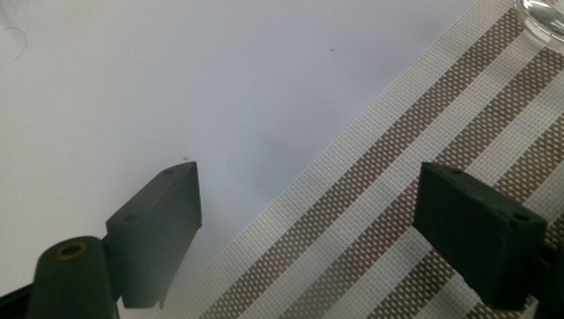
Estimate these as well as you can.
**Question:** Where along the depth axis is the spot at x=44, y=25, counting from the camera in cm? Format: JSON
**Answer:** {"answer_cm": 20.5}

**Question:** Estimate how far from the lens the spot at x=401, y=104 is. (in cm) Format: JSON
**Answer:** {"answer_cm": 13.4}

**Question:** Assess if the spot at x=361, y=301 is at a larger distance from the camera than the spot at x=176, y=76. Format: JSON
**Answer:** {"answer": false}

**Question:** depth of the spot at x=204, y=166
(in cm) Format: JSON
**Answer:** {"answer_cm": 14.6}

